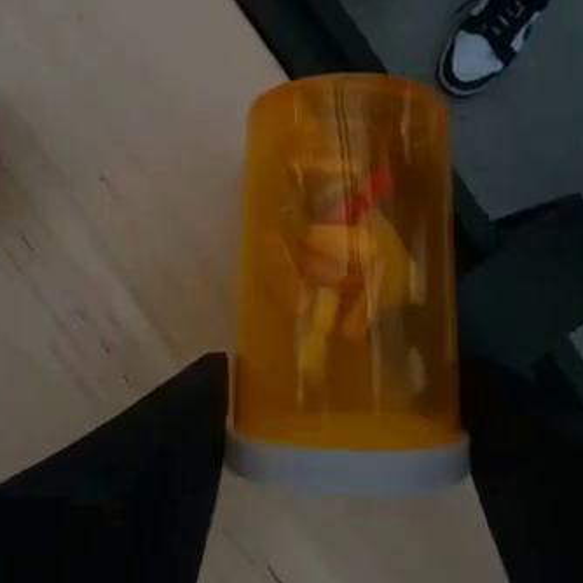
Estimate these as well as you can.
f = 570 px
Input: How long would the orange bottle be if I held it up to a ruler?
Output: 0.066 m
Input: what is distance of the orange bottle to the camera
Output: 0.085 m
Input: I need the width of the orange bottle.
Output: 0.036 m
